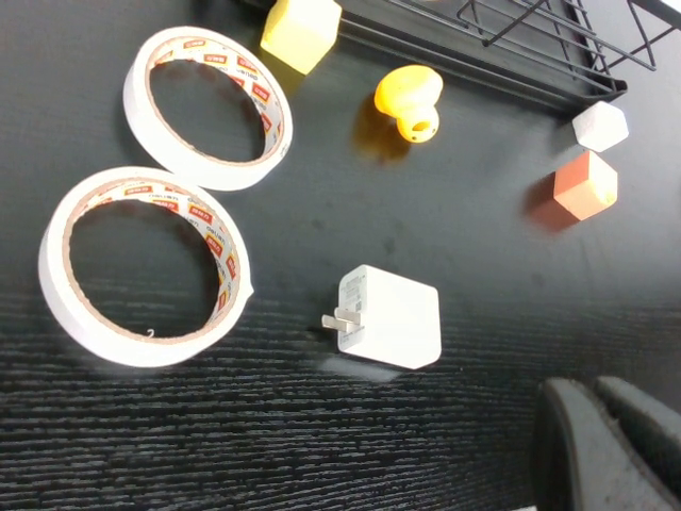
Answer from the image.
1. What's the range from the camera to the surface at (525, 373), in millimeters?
451 mm
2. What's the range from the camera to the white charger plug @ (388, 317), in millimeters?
353 mm
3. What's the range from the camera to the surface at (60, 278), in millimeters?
273 mm
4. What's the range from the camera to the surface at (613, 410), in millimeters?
98 mm
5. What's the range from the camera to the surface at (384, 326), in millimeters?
349 mm
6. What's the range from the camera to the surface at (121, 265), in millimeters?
311 mm
